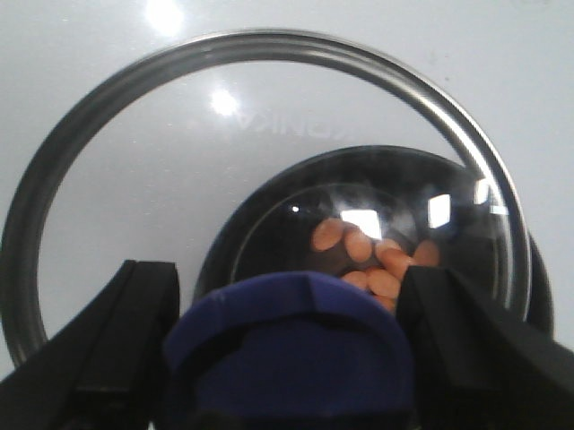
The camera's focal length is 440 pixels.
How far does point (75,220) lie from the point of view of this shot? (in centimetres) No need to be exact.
29 centimetres
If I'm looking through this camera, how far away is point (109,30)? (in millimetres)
295 millimetres
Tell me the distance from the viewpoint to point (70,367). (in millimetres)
71 millimetres
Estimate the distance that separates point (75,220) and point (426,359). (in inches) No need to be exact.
10 inches
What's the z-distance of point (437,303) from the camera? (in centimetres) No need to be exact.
10 centimetres
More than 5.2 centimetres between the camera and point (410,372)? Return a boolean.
true
